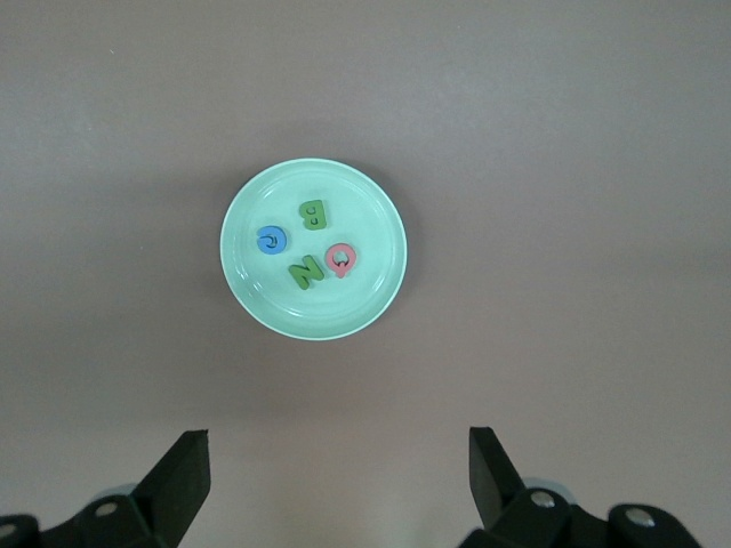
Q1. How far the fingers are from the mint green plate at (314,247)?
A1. About 34.0 cm.

